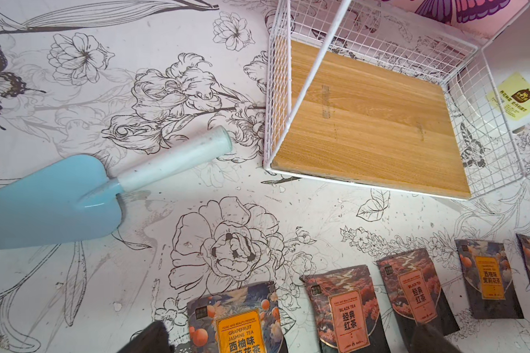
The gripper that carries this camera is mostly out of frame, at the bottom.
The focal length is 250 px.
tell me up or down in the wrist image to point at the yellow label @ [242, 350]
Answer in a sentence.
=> The gripper, to aim squarely at the yellow label @ [242, 350], must move in the image down.
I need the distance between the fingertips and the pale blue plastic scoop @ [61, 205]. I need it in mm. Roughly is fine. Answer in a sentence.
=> The pale blue plastic scoop @ [61, 205] sits 219 mm from the gripper's fingertips.
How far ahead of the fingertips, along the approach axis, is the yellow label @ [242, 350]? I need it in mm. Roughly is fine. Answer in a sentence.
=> The yellow label @ [242, 350] lies ahead of the gripper tips, along the gripper axis, by 67 mm.
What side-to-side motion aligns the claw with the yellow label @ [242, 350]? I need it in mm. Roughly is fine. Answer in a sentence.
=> Relative to the jaws, the side-to-side position of the yellow label @ [242, 350] is 40 mm left.
